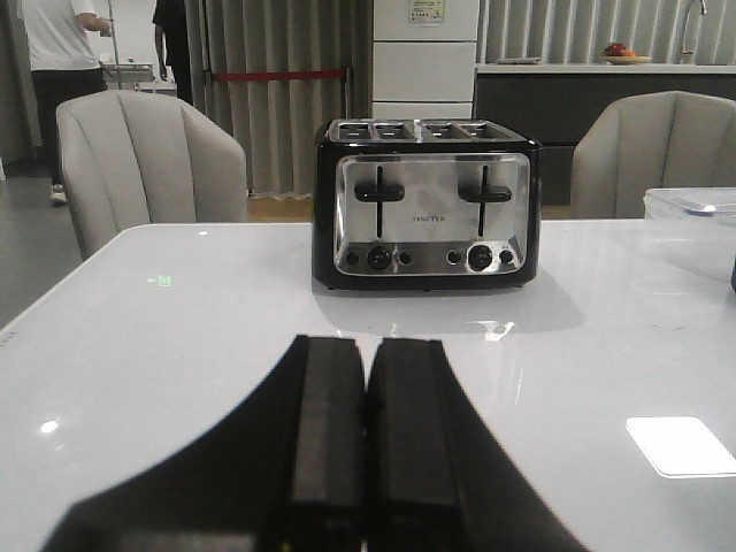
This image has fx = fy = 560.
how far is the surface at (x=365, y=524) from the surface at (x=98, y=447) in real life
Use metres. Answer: Somewhere around 0.396m.
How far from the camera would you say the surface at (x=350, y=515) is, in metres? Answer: I'd say 0.071m.
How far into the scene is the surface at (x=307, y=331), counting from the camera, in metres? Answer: I'd say 0.568m.
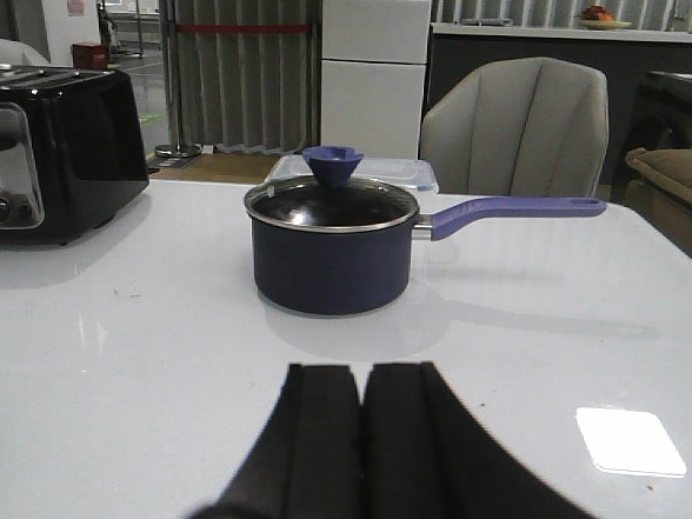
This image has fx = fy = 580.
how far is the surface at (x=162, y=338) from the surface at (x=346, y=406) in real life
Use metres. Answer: Somewhere around 0.436m.
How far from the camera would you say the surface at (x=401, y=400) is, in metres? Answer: I'd say 0.103m.
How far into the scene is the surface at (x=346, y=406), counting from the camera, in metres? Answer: I'd say 0.098m.
